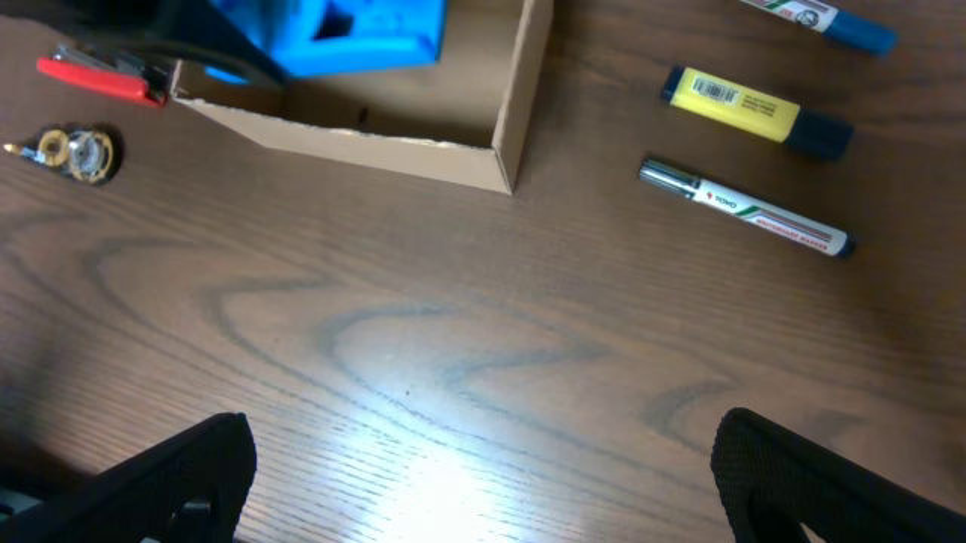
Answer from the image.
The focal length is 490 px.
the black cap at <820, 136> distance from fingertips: 12.5in
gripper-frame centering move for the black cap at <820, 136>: right: 8.3in; up: 0.8in
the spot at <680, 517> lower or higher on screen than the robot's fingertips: lower
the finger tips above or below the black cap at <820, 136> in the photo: below
